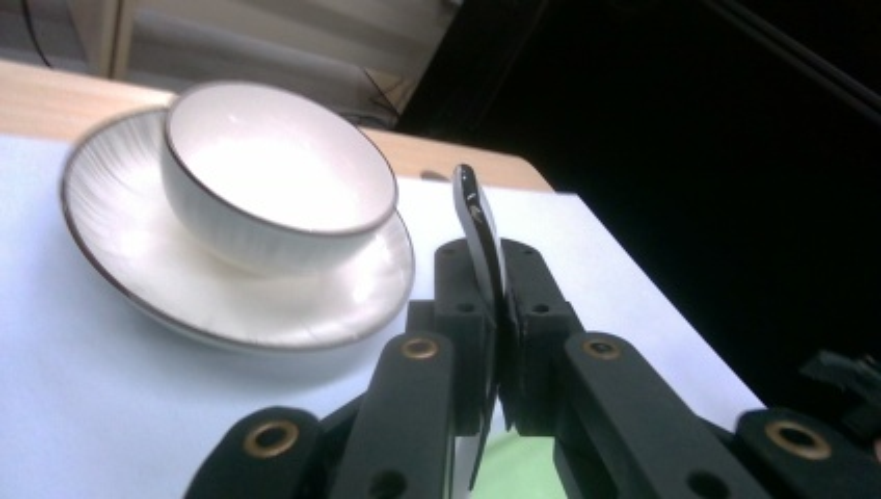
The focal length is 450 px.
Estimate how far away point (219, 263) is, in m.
0.240
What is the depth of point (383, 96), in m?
2.146
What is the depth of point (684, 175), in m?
1.057
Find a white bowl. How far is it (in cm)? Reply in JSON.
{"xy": [279, 184], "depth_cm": 23.7}
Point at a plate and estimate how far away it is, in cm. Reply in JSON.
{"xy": [237, 308], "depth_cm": 22.8}
